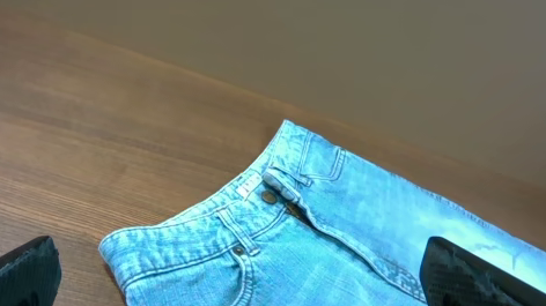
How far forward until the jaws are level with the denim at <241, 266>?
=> approximately 0.15 m
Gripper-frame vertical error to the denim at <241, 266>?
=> 0.16 m down
